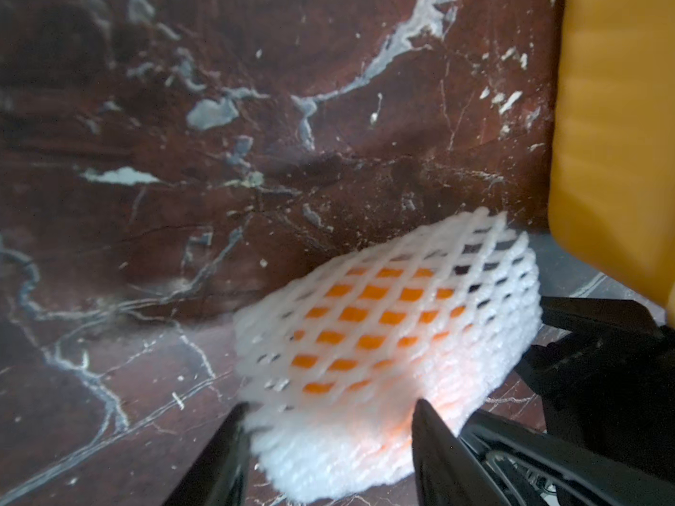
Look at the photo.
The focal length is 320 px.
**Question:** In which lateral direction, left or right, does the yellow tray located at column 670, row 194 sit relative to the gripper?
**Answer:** right

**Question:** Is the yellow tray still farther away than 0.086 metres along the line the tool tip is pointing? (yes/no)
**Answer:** no

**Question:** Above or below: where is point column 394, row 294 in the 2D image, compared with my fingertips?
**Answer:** above

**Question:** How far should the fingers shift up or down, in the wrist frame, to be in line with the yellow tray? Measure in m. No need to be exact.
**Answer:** 0.05 metres up

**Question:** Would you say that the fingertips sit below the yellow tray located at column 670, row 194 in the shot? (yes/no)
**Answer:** yes

